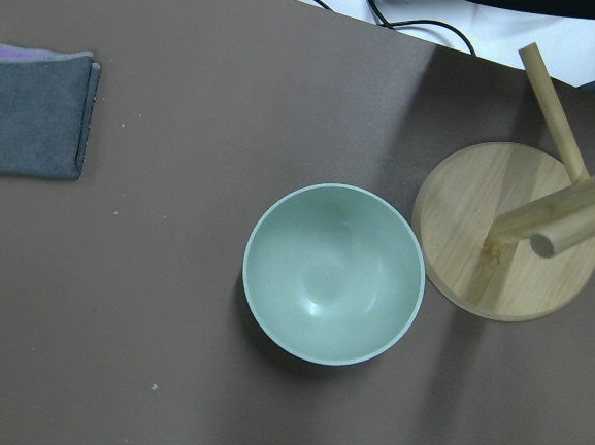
The distance from the wooden stand located at column 471, row 211 to the grey cloth located at column 26, row 112 is 0.417 meters.
The z-distance from the camera to the grey cloth is 0.456 meters.
The pale-green bowl is roughly 0.134 meters across.
Along the camera's viewing axis, the wooden stand is 0.399 meters out.
